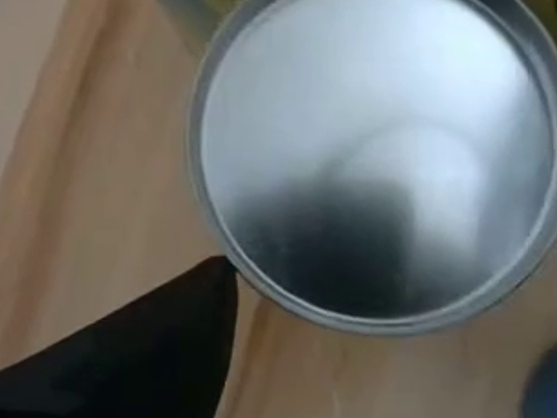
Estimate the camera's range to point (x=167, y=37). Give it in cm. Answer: 20.6 cm.
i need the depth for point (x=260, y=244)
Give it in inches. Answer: 3.9 in.
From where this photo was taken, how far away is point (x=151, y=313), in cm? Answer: 8.4 cm.
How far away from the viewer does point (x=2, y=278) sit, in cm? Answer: 20.3 cm.
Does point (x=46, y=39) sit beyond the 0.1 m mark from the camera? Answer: Yes.
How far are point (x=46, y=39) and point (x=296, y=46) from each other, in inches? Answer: 5.3 in.
